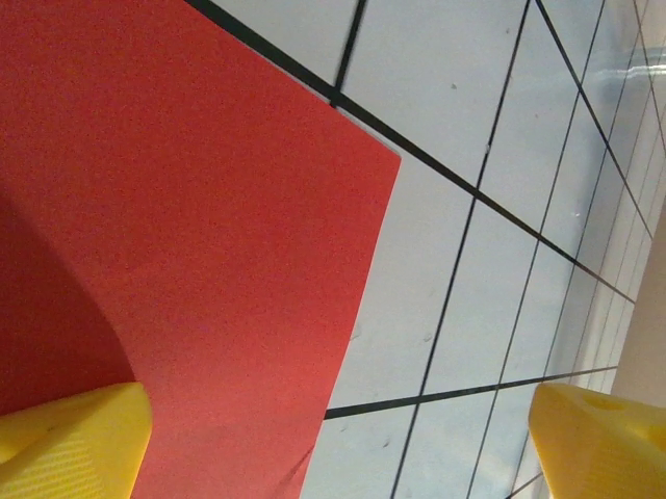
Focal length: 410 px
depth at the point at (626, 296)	55cm
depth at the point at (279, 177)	11cm
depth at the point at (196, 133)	9cm
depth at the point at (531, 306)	28cm
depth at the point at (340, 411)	15cm
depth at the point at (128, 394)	9cm
